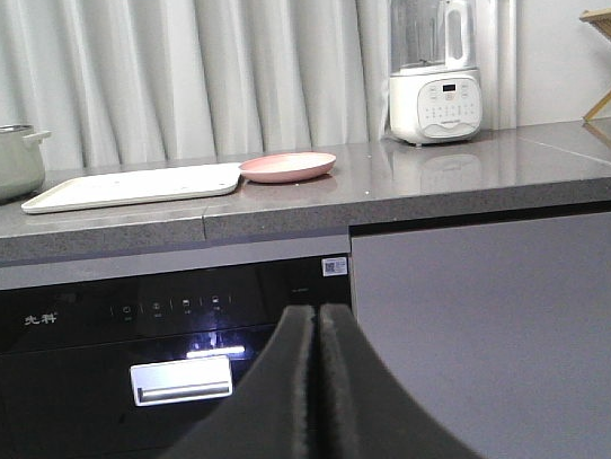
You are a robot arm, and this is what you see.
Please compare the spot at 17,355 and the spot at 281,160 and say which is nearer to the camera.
the spot at 17,355

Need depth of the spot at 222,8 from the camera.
around 54.4 inches

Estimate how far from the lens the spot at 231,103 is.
around 57.3 inches

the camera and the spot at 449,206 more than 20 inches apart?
yes

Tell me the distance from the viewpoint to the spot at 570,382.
around 38.9 inches

